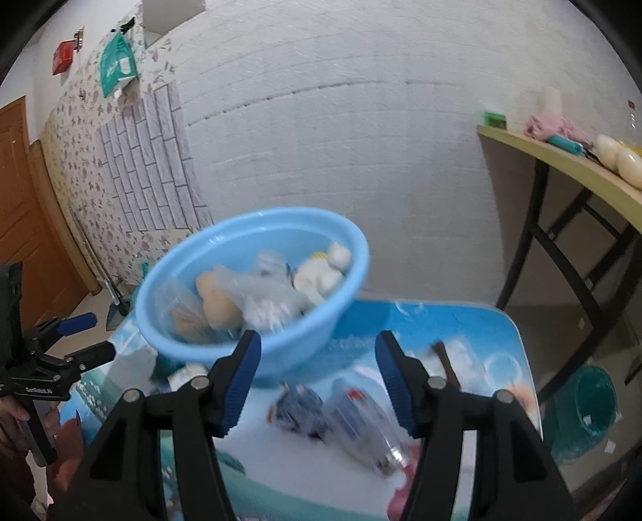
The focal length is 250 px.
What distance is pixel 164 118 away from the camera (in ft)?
2.039

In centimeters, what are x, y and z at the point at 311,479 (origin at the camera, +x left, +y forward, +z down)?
(0.5, 14.2, 16.4)

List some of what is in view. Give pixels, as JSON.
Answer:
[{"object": "wooden side table", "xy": [562, 164]}]

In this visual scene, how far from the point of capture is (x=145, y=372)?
9.42 inches

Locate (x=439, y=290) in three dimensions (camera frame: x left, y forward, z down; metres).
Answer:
(-0.441, 0.820, 0.072)

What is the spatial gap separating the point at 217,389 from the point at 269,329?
0.271 ft

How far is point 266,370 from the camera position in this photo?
0.681 ft

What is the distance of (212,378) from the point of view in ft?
0.253

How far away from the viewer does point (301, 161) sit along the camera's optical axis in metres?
0.660

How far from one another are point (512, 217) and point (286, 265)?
0.743 metres

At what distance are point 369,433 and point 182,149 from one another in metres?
0.927

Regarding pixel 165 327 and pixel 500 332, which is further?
pixel 500 332

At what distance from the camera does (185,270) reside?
296 millimetres

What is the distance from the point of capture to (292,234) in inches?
13.33

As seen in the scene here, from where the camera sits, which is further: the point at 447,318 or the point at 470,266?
the point at 470,266

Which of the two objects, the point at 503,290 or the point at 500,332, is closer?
the point at 500,332

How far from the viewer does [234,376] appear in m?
0.081

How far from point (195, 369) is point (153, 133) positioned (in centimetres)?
90.5
